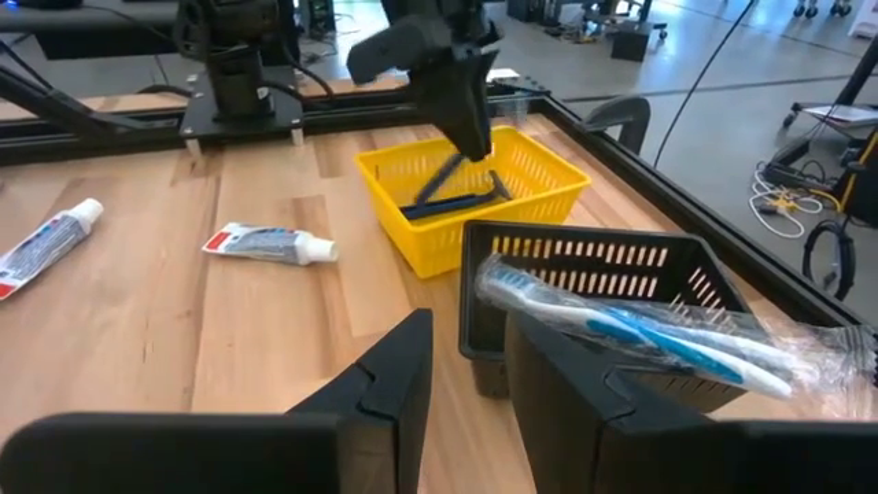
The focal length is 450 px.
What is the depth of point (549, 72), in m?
3.54
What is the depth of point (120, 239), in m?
0.35
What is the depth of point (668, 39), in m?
4.42
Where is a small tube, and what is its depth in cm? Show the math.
Position in the image: (65, 231)
Endpoints: (35, 232), (57, 260)
Size in the image = √((57 − 35)² + (260 − 232)²) = 36 px
Physical size ≈ 2.7 cm
Distance = focal length × physical size / size in the image = 450 × 2.7 / 36 = 33.8 cm
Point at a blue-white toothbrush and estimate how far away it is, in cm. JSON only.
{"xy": [511, 286], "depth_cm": 27.0}
